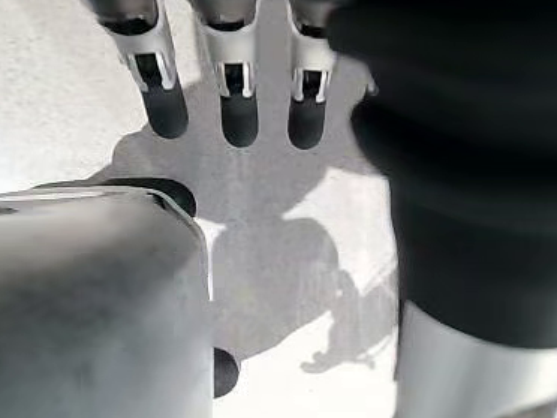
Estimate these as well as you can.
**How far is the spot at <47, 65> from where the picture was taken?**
The spot at <47, 65> sits about 534 mm away.

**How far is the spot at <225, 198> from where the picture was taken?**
The spot at <225, 198> sits about 594 mm away.

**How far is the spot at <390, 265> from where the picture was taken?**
The spot at <390, 265> sits about 660 mm away.

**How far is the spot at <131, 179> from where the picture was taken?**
The spot at <131, 179> sits about 563 mm away.

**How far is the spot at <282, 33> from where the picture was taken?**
The spot at <282, 33> sits about 612 mm away.

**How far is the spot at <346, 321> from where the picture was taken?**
The spot at <346, 321> sits about 642 mm away.

